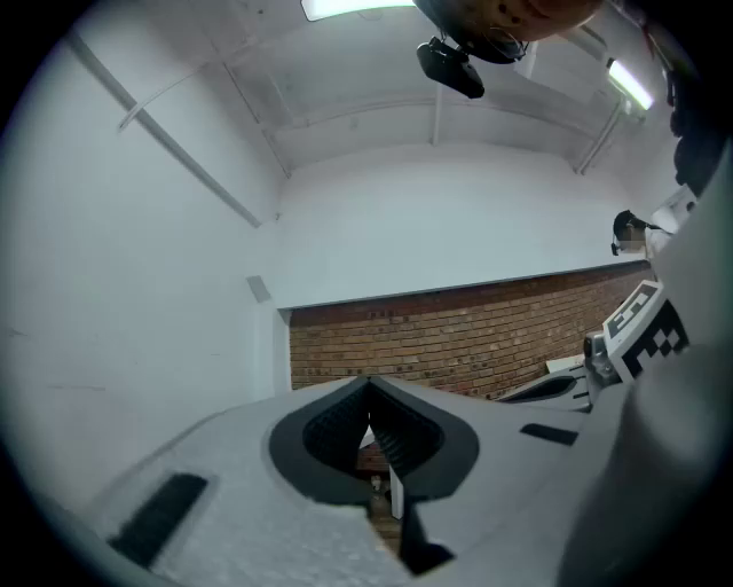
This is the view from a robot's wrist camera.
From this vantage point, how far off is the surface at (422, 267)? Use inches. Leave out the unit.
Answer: 47.0
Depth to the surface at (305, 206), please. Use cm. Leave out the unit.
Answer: 153.7
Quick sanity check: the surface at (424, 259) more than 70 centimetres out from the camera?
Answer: Yes.
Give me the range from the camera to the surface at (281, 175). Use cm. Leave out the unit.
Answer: 164.6
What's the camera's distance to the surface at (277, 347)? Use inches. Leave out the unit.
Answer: 47.8
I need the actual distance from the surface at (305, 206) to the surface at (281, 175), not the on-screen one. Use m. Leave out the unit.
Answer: 0.635
